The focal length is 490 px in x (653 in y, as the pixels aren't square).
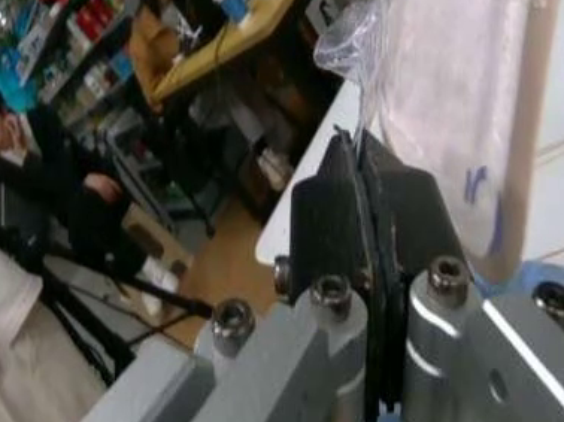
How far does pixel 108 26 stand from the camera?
2.670 metres

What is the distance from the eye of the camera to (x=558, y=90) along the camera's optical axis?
38.7 cm

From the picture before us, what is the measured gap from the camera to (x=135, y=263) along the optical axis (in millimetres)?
2517

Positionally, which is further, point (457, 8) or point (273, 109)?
point (273, 109)

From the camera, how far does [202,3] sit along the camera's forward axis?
1.739 m

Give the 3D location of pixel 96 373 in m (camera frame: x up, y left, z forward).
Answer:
(-0.253, 0.388, 1.053)

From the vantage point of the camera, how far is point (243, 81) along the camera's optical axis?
2.100m

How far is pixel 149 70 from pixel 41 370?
4.913 feet

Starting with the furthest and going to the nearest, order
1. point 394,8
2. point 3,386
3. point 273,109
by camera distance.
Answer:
point 273,109 → point 3,386 → point 394,8

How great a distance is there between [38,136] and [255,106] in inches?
42.72

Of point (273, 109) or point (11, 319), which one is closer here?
point (11, 319)

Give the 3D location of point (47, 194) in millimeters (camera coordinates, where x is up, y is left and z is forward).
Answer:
(60, 1082, 2275)

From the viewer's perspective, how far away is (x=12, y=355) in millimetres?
893

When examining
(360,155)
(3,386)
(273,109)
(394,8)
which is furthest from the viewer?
(273,109)

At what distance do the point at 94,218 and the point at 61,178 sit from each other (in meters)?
0.205

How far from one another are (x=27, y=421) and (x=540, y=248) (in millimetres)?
908

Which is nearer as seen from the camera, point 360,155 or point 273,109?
point 360,155

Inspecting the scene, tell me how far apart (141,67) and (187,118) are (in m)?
0.281

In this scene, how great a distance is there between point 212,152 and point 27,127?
2.899ft

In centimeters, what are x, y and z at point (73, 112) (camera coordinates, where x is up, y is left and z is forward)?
(53.3, 149.2, 350.1)

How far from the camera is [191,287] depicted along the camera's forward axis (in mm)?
2694

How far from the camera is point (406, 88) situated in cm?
15.8

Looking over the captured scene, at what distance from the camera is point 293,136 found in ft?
7.373
